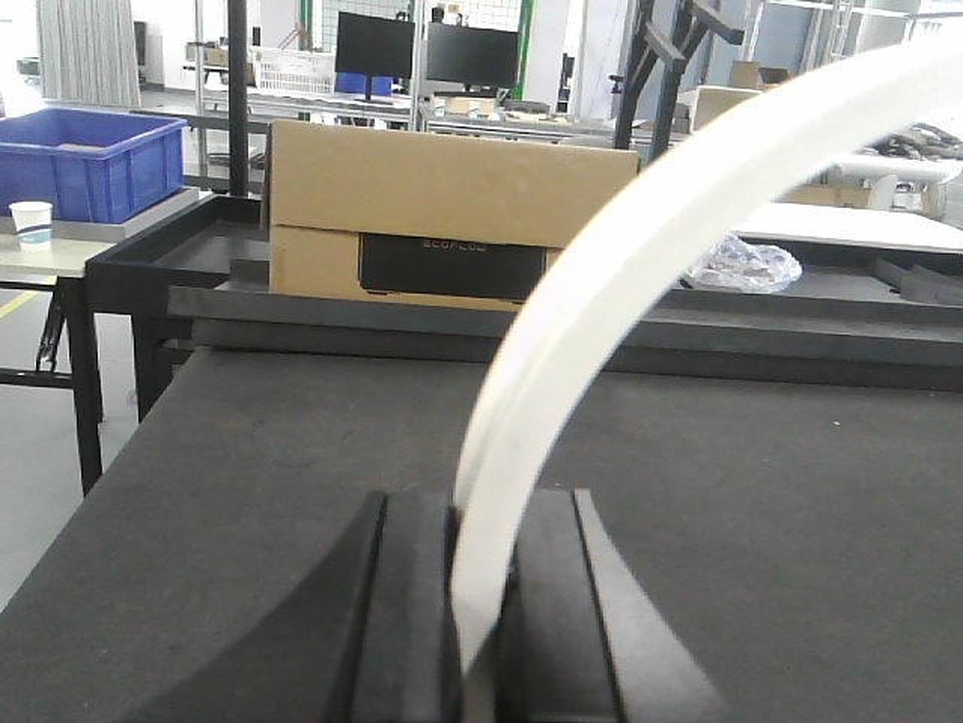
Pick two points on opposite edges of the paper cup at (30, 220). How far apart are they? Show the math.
Actual size ≈ 7.4 cm
Opposite edges: (30, 201), (30, 243)
Size in the image = 243 - 201 = 42 px
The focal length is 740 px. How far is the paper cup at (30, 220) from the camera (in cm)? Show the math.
Depth = focal length × actual size / size in the image = 740 × 7.4 / 42 = 130.4 cm
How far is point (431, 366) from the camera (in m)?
0.951
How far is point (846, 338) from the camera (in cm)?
98.5
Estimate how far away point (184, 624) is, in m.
0.523
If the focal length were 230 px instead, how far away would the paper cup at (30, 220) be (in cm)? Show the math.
Depth = focal length × actual size / size in the image = 230 × 7.4 / 42 = 40.5 cm
